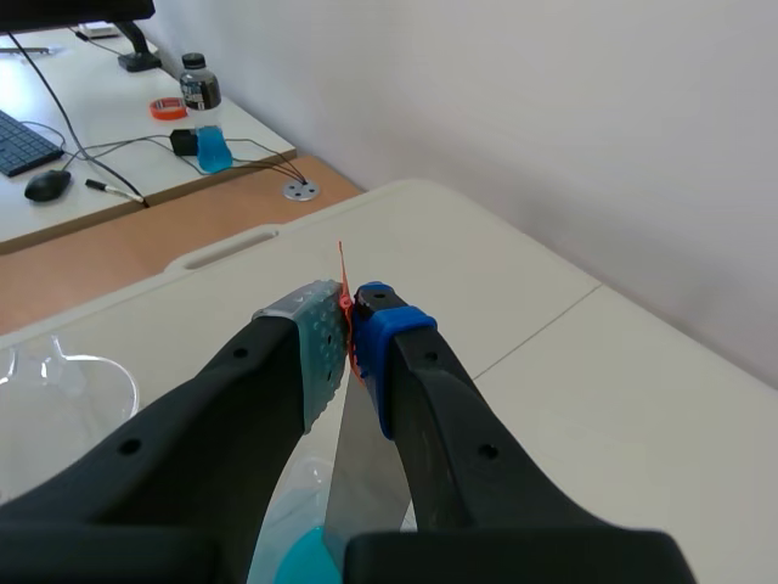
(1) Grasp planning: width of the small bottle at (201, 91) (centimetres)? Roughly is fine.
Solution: 6 centimetres
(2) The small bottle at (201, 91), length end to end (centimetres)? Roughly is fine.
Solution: 13 centimetres
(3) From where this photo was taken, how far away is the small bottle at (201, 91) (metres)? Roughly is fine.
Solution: 0.87 metres
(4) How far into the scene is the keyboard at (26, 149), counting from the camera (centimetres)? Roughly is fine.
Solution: 98 centimetres
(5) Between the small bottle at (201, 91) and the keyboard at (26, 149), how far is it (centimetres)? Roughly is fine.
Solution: 44 centimetres
